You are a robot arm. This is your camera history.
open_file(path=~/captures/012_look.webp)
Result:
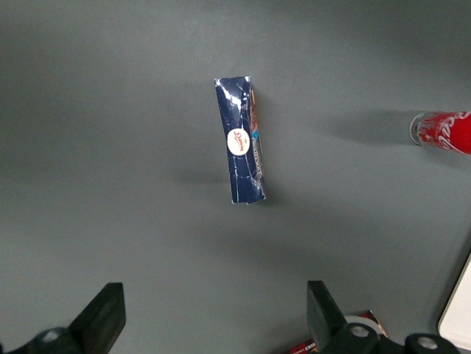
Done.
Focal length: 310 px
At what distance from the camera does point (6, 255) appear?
It's 56.1 cm away.
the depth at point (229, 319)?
Maybe 55.6 cm.
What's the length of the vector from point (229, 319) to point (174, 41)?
Best guess: 46.5 cm.
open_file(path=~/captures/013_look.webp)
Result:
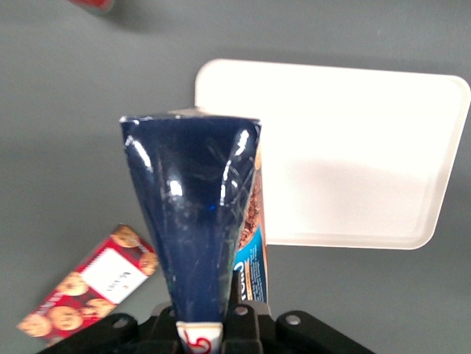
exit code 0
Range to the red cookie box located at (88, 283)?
Somewhere near 35.6 cm.
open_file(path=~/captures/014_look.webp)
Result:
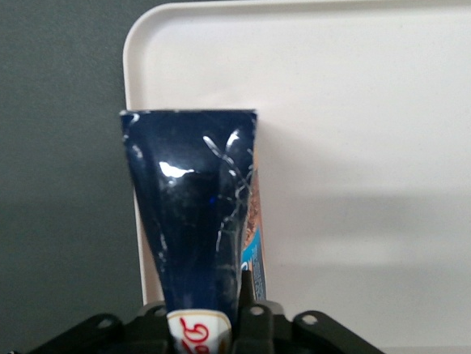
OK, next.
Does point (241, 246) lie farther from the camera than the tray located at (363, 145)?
no
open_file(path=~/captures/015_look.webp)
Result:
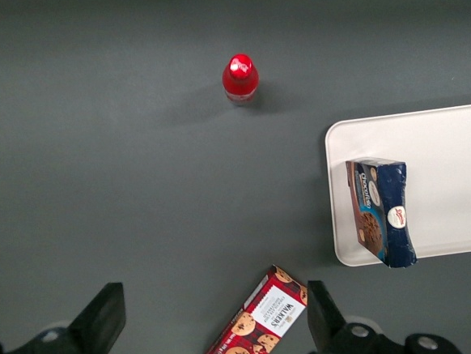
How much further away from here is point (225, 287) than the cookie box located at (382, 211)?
Looks like 15.4 cm.
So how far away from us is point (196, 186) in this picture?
Roughly 50.0 cm from the viewpoint.
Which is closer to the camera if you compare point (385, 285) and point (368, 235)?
Point (368, 235) sits closer.
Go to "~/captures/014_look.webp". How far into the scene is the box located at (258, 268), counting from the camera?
That's 17.1 cm.
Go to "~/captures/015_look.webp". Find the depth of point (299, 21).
Approximately 47.7 cm.
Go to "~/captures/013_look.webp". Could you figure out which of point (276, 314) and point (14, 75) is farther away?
Point (276, 314) is farther.
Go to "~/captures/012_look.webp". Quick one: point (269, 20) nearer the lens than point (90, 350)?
no
